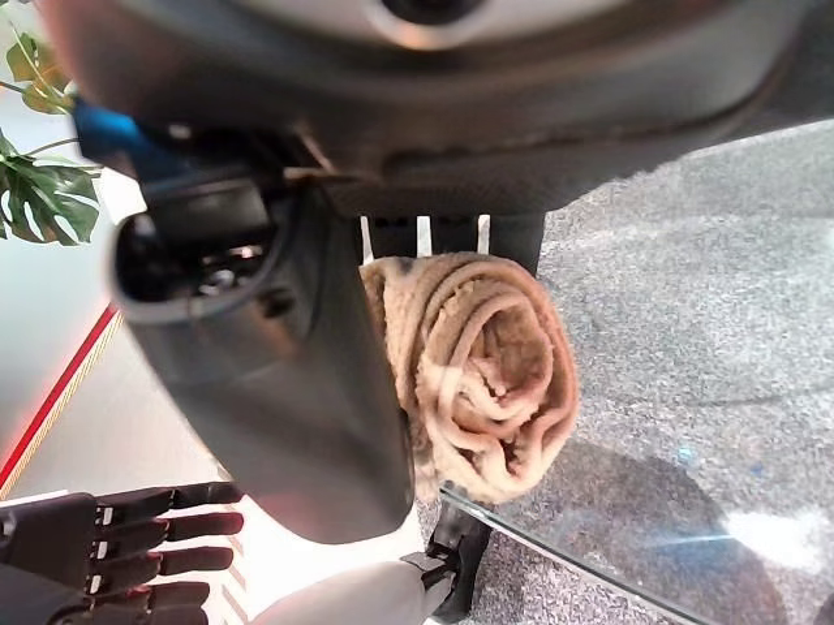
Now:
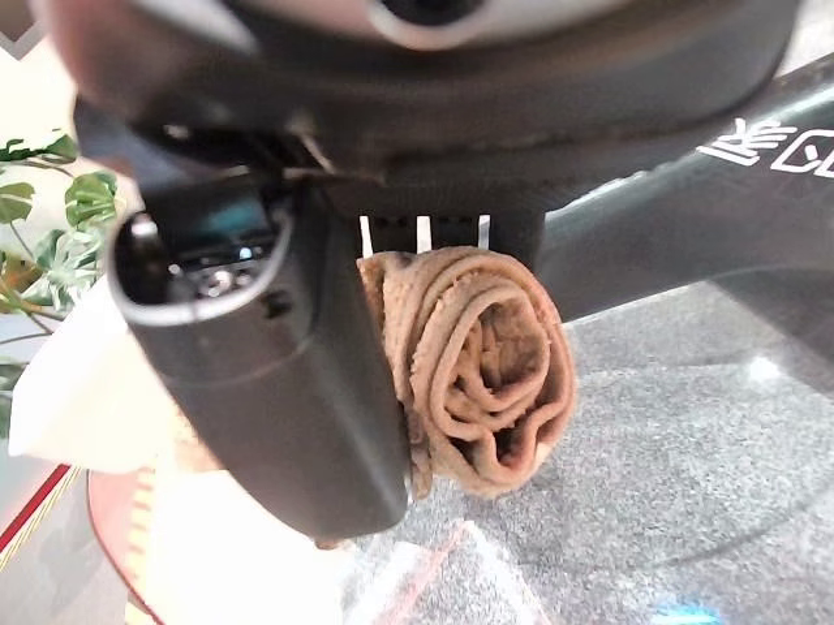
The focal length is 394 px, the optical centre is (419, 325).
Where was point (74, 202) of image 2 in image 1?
out of view
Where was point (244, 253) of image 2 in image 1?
moved
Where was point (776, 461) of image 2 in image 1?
out of view
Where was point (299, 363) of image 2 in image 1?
on the gripper
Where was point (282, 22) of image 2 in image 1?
on the gripper
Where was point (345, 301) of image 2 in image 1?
on the gripper
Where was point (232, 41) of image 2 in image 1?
on the gripper
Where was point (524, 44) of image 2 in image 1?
on the gripper
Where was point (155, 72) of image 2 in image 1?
on the gripper
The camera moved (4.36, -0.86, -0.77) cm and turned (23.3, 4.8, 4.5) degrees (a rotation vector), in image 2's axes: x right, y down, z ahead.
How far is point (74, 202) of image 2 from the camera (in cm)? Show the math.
In image 1: out of view, so can't triangulate
Depth by eye ~ 109.5 cm
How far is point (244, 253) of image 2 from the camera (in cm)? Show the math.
In image 1: it moved, so can't triangulate
Depth by eye ~ 6.7 cm
